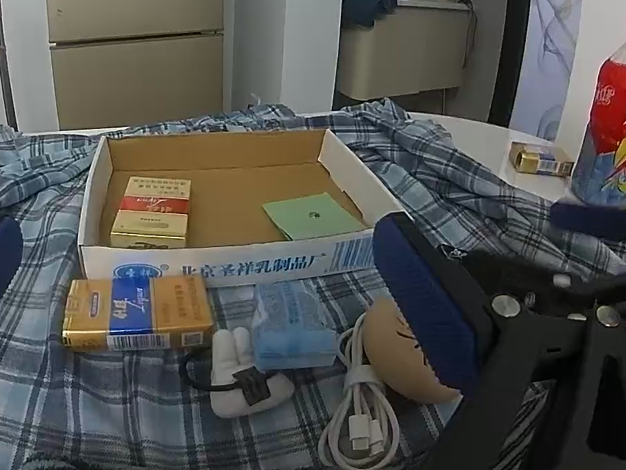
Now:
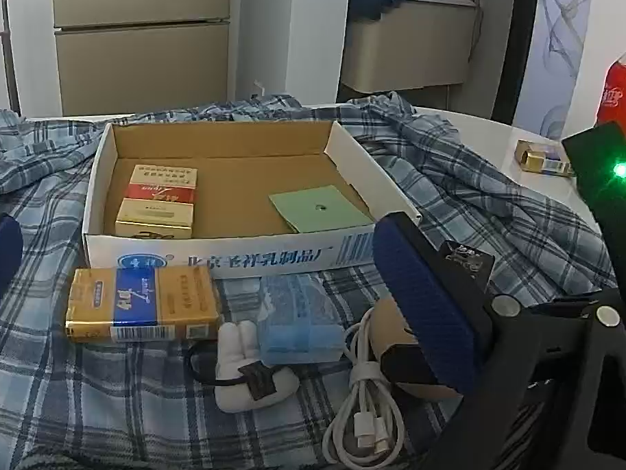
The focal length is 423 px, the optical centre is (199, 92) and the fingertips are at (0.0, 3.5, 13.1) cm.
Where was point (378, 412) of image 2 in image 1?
[373, 414]
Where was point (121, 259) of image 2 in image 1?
[117, 270]
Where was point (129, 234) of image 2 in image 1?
[125, 245]
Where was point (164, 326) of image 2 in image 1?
[159, 335]
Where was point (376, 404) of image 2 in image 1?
[370, 407]
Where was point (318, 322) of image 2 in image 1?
[311, 327]
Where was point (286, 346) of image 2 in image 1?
[280, 351]
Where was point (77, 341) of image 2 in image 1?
[75, 350]
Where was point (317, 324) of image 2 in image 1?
[310, 330]
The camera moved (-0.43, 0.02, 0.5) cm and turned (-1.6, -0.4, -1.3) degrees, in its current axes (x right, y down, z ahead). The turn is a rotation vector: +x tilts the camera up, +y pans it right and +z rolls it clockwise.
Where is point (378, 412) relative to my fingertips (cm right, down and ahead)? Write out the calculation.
Same point in image 1: (373, 414)
Lens distortion: too large to triangulate
Estimated depth ≈ 15.2 cm
Right of the camera ≈ 9.0 cm
Down from the camera ≈ 16.0 cm
From the fingertips = (right, down, depth) - fingertips = (9.0, 16.0, 15.2) - (0.0, 3.5, 13.1) = (9.0, 12.5, 2.1) cm
Between the fingers? no
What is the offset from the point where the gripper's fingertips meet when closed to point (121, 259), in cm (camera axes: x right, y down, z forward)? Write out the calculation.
Same point in image 1: (117, 270)
Lens distortion: too large to triangulate
Estimated depth ≈ 25.2 cm
Right of the camera ≈ -4.9 cm
Down from the camera ≈ 10.7 cm
From the fingertips = (right, down, depth) - fingertips = (-4.9, 10.7, 25.2) - (0.0, 3.5, 13.1) = (-4.9, 7.2, 12.1) cm
Between the fingers? no
